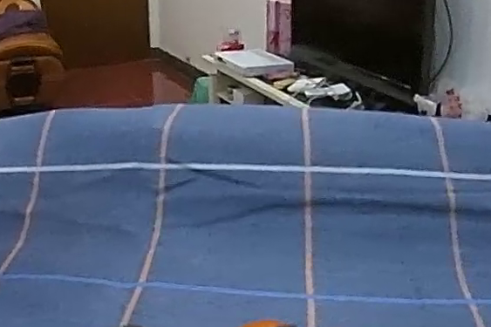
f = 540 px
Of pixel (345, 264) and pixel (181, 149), pixel (345, 264) is lower.
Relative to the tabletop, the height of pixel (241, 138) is 4.9 cm.
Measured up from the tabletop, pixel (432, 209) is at 2.4 cm.
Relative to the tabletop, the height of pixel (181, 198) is 1.9 cm.
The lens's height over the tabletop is 17.1 cm.
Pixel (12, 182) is 1.9 cm above the tabletop.
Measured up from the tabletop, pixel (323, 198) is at 2.6 cm.
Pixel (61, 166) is 2.9 cm above the tabletop.
